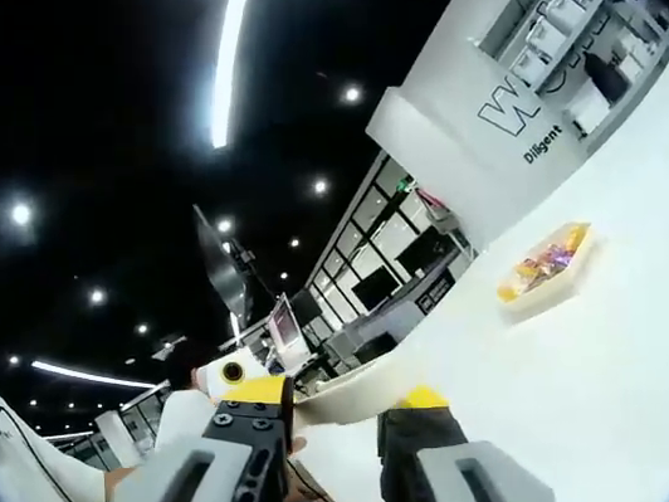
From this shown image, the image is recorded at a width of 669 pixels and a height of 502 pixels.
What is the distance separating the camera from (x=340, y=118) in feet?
10.226

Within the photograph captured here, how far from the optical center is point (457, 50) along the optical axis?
1.801 metres

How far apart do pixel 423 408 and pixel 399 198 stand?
407.4 cm

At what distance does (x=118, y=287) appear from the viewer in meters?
2.692

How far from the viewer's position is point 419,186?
3032mm

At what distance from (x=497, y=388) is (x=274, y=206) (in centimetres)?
373.8

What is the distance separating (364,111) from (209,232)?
3089mm

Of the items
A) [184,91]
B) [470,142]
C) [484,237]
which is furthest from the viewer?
[484,237]

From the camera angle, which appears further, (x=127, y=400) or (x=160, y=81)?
(x=127, y=400)

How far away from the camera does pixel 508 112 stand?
1.745m

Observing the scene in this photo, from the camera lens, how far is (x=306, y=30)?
6.171 feet

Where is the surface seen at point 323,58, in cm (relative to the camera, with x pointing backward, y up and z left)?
(-225.6, 203.0, 10.1)

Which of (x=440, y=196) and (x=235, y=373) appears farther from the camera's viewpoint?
(x=440, y=196)

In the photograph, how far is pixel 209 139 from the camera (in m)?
2.245

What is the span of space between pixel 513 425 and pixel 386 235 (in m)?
4.255

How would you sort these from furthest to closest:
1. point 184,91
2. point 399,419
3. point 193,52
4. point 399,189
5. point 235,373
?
point 399,189 > point 184,91 > point 193,52 > point 235,373 > point 399,419

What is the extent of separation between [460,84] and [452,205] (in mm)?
1355

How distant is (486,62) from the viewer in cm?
164.7

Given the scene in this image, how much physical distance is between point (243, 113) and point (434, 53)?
2055mm

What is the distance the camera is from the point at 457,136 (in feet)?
7.621

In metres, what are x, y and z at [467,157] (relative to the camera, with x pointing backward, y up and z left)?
(-2.346, 0.953, -1.352)

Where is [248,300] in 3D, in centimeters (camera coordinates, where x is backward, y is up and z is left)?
(-96.7, -18.7, 32.9)

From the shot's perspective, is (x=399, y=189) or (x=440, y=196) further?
(x=399, y=189)
